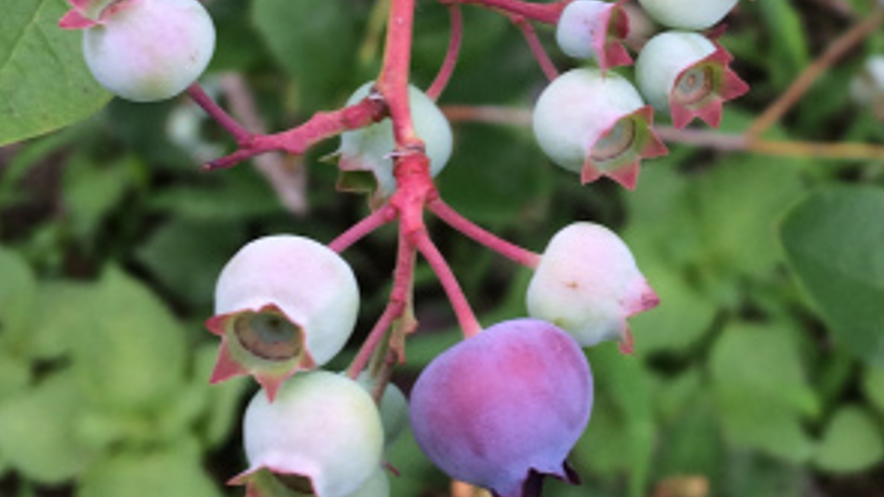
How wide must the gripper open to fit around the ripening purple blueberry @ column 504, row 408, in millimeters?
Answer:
14 millimeters
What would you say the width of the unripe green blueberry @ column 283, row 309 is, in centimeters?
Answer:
1.1 centimeters
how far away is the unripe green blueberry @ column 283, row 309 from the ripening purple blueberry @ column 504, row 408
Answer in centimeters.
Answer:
1.8 centimeters
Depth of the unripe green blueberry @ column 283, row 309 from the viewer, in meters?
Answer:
0.145 meters
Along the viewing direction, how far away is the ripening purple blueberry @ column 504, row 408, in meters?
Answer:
0.149 meters
